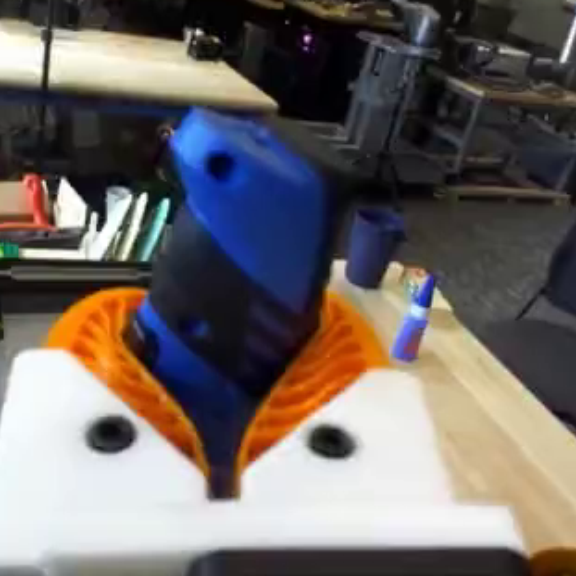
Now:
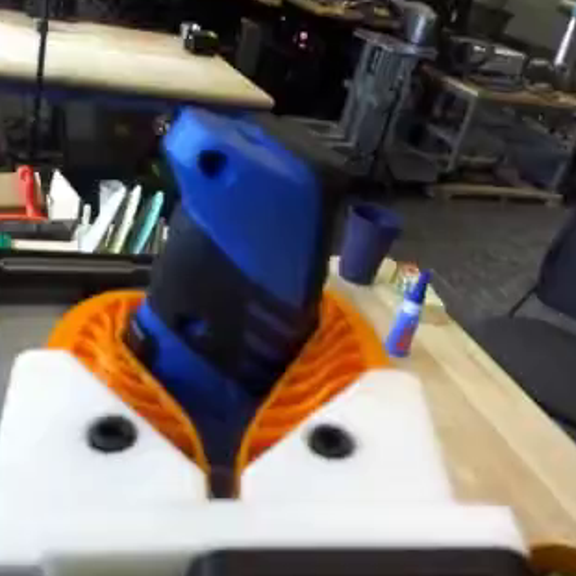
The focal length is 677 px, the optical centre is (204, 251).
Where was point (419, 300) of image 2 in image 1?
[427, 304]
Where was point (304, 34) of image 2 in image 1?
[308, 37]
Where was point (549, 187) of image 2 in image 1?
[556, 187]
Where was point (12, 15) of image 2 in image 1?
[16, 24]
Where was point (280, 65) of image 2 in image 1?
[284, 69]
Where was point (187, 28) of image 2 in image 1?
[191, 33]
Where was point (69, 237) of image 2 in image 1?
[77, 246]
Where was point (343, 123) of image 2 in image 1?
[348, 125]
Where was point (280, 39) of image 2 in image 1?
[283, 43]
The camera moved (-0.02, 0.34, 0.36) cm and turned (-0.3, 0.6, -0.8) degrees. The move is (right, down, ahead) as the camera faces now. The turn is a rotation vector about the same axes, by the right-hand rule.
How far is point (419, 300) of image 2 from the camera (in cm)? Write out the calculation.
Same point in image 1: (427, 304)
Lens distortion: small
Without the rotation = (427, 304) rotated by (0.3, -0.6, 0.8) degrees = (418, 303)
Disparity in y = 303 - 300 = 3 px, too small to triangulate
Estimated depth ≈ 81.9 cm
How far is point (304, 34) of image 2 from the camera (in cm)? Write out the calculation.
Same point in image 1: (308, 37)
Lens distortion: small
Without the rotation = (308, 37) rotated by (0.3, -0.6, 0.8) degrees = (304, 35)
Disparity in y = 35 - 34 = 1 px, too small to triangulate
Estimated depth ≈ 477.1 cm
